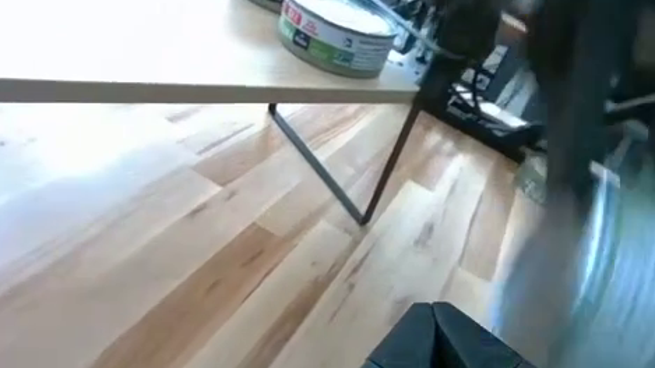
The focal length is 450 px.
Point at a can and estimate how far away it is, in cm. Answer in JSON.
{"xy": [337, 32], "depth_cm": 30.3}
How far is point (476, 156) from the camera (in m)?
0.663
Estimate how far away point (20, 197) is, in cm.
32.4
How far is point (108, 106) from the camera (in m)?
0.432
